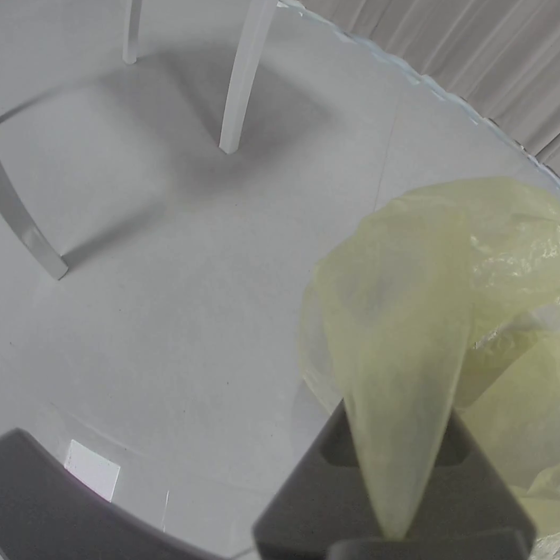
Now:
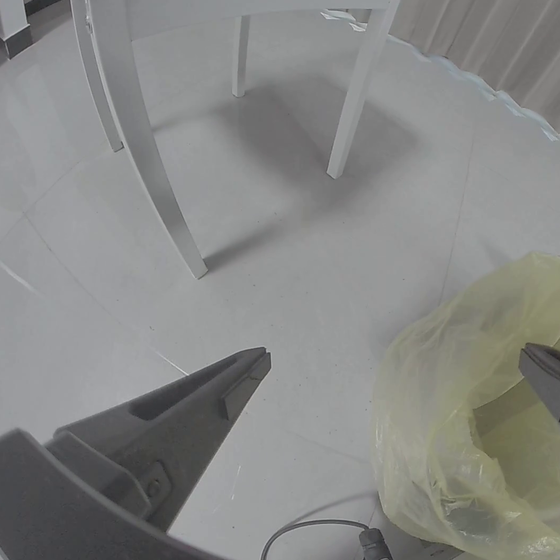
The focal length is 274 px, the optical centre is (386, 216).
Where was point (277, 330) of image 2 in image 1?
[150, 342]
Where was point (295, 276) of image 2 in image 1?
[172, 272]
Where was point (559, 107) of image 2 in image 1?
[483, 92]
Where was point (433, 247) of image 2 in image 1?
[346, 232]
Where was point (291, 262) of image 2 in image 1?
[168, 255]
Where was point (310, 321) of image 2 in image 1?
[192, 329]
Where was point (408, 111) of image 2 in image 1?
[323, 86]
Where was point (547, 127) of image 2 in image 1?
[471, 111]
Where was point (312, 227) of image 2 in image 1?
[196, 211]
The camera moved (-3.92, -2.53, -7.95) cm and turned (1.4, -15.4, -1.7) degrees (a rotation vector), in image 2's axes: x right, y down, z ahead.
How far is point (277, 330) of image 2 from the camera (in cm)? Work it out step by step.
In image 1: (150, 342)
Lens distortion: too large to triangulate
Depth ≈ 37.5 cm
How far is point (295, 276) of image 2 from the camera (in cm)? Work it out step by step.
In image 1: (172, 272)
Lens distortion: too large to triangulate
Depth ≈ 43.6 cm
